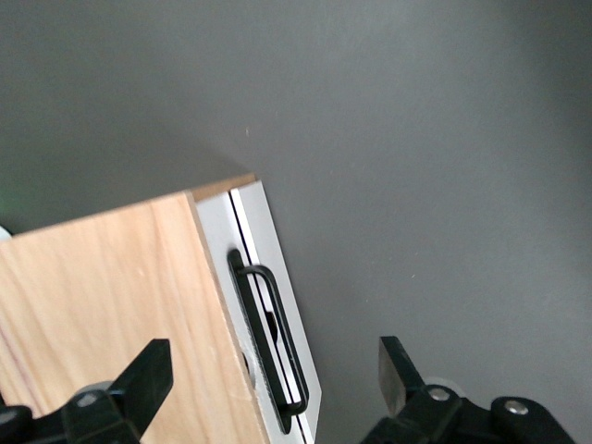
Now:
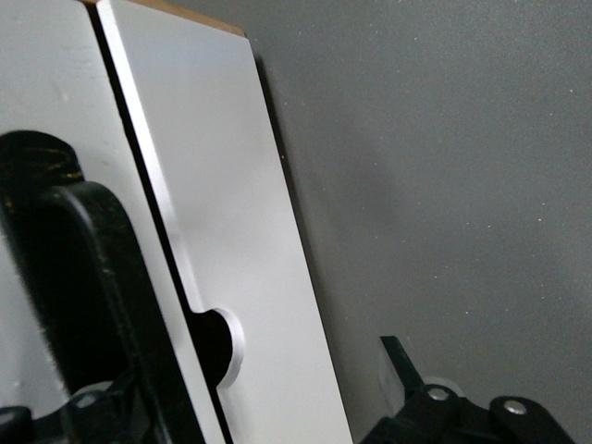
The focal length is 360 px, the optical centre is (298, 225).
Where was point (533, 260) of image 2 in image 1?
[390, 274]
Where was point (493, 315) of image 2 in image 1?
[378, 300]
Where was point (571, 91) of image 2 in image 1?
[396, 210]
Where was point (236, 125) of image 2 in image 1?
[265, 225]
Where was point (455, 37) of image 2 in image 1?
[354, 187]
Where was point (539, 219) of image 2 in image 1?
[391, 258]
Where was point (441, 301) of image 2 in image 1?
[356, 297]
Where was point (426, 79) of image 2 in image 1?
[344, 202]
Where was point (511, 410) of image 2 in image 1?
on the gripper
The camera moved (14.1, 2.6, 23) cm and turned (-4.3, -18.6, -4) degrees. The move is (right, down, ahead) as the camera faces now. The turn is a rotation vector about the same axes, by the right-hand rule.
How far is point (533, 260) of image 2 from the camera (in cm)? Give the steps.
In image 1: (390, 274)
Lens distortion: small
Without the rotation = (390, 274) rotated by (4.3, 18.6, 4) degrees = (526, 263)
Parallax in x = 526 - 533 = -7 px, too small to triangulate
Estimated depth ≈ 19.9 cm
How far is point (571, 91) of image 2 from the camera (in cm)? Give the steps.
In image 1: (396, 210)
Lens distortion: small
Without the rotation = (396, 210) rotated by (4.3, 18.6, 4) degrees = (542, 191)
Parallax in y = 191 - 91 = 100 px
Pixels from centre = 191 - 225 = -34 px
Depth = (focal length · move down - pixels from centre · move ahead) / parallax = (360 · 2.6 - (-34) · 23) / 100 = (936 - (-782)) / 100 = 1718 / 100 = 17.2 cm
